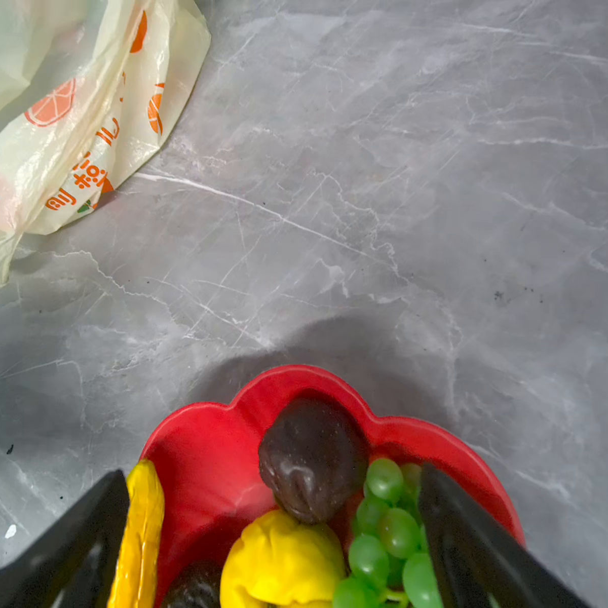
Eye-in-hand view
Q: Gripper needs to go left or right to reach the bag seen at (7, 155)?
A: Left
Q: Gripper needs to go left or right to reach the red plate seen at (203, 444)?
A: Left
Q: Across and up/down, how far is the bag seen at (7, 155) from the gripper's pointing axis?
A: 20.7 cm left / 6.1 cm up
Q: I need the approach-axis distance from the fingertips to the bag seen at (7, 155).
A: 22.6 cm
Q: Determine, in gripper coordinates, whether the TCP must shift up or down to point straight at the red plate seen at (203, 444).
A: Down
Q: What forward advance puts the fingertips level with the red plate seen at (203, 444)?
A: 10.3 cm
